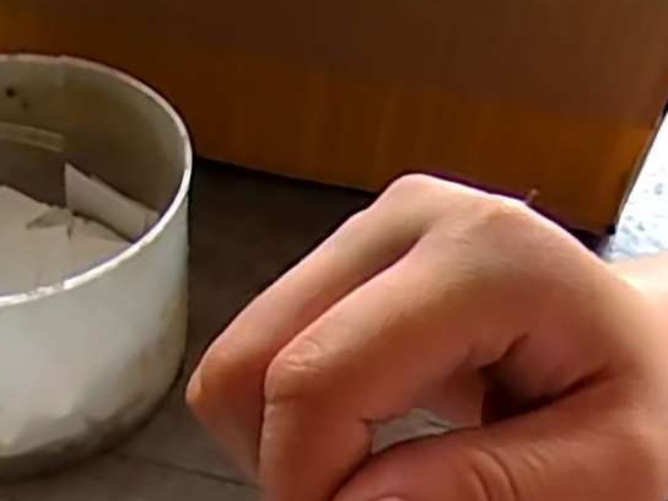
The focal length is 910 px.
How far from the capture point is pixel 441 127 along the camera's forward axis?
13.97 inches

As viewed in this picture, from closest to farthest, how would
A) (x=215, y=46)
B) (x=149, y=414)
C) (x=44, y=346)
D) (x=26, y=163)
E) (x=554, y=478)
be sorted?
(x=554, y=478), (x=44, y=346), (x=149, y=414), (x=26, y=163), (x=215, y=46)

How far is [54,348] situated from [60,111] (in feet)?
0.343

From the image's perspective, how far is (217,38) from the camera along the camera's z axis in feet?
1.184

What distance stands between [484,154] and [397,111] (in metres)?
0.039

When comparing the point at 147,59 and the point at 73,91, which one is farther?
the point at 147,59

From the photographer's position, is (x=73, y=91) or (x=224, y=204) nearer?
(x=73, y=91)

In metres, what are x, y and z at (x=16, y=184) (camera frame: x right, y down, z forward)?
(-0.117, -0.024, 0.333)

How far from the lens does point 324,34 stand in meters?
0.346

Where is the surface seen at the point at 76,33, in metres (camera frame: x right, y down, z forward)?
(-0.107, -0.090, 0.375)

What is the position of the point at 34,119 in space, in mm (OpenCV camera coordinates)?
(-106, -46, 320)

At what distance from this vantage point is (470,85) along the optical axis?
34.5 centimetres

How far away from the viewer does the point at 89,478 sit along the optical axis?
0.923 feet

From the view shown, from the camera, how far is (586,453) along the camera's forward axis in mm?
154

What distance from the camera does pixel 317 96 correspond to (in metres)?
0.366

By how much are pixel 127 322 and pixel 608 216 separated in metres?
0.209

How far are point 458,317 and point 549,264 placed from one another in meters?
0.020

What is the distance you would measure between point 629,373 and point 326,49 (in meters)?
0.219

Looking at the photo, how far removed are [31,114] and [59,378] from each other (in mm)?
107

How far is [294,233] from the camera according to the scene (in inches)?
14.47

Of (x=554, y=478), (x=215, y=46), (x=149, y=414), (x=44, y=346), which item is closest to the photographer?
(x=554, y=478)

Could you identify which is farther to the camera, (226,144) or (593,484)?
(226,144)

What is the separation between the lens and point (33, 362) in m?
0.248
